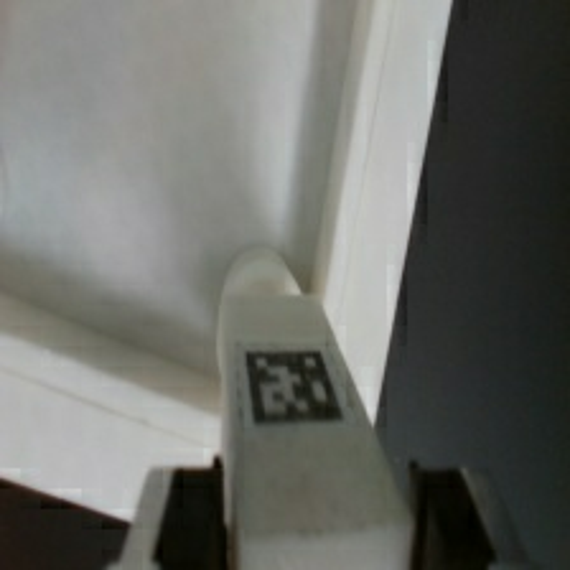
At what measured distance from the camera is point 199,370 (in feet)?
0.54

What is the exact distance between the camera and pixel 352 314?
0.478 ft

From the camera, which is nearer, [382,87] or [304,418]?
[304,418]

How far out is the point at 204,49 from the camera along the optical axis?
0.498 ft

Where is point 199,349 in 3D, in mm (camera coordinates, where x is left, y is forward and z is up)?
(36, 162, -16)

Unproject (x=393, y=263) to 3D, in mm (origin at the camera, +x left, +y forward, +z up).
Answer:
(-38, 147, 4)

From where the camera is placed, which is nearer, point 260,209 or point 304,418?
point 304,418

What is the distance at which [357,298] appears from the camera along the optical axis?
0.14m

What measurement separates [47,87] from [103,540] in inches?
4.01

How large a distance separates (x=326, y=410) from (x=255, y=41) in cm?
10.3

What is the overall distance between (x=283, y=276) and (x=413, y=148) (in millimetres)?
53

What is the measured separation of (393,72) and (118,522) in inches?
5.76

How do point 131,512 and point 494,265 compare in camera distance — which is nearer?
point 131,512

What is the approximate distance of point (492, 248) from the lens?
188mm

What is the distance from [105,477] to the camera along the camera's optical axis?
13.5cm

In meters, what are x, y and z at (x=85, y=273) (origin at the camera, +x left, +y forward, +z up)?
(0.077, 0.152, 0.001)

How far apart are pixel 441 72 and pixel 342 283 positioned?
0.08 meters

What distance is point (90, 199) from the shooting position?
149mm

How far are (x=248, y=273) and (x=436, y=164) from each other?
9.3 cm

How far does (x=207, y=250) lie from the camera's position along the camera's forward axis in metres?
0.16

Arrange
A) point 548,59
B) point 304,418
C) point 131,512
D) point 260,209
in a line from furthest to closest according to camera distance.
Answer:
point 548,59 → point 260,209 → point 131,512 → point 304,418

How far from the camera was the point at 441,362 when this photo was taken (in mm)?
189

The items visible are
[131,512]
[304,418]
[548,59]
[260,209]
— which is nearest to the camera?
[304,418]
